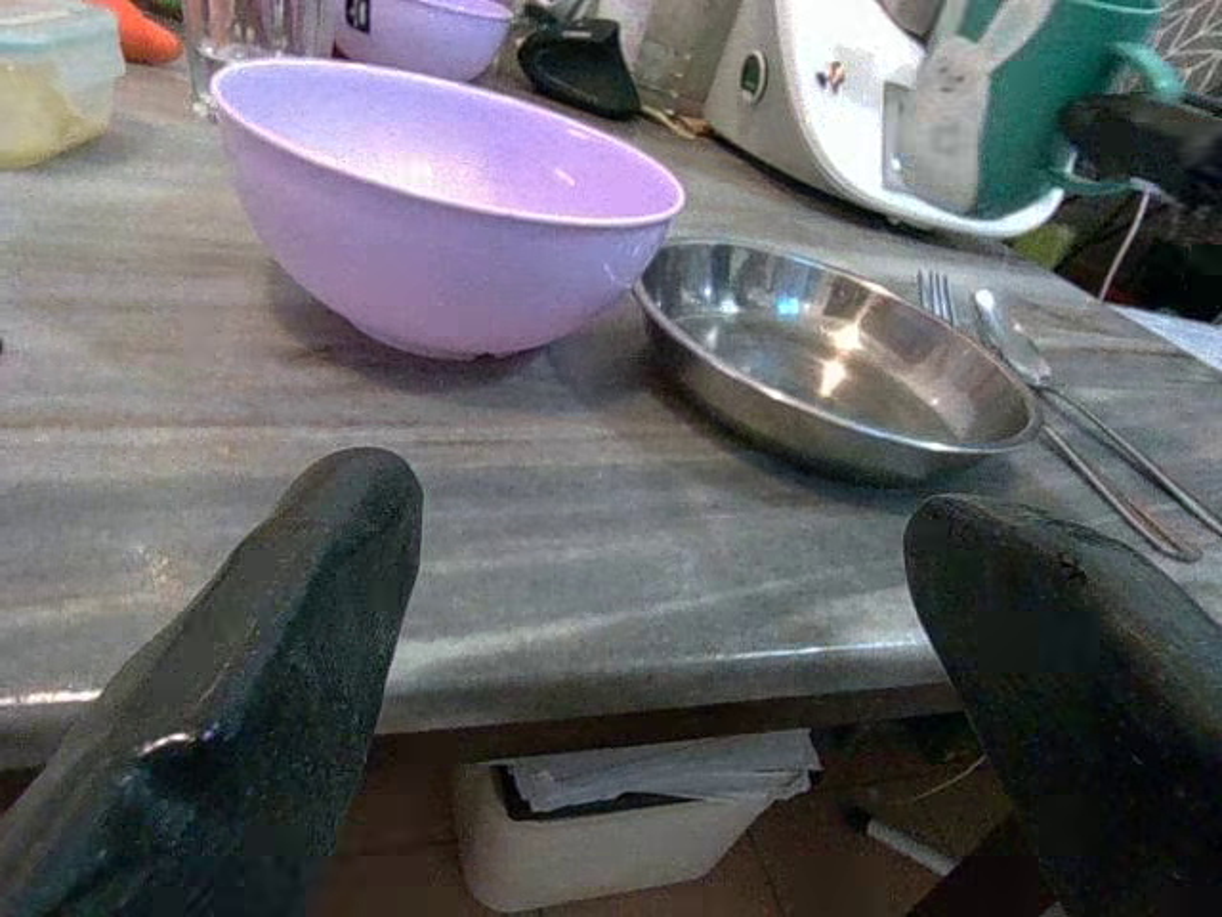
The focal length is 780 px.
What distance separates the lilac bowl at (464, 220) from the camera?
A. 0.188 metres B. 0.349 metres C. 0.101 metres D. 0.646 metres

A

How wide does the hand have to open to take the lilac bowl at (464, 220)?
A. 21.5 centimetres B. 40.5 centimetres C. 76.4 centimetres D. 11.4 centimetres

D

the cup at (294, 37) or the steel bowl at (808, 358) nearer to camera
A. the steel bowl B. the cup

A

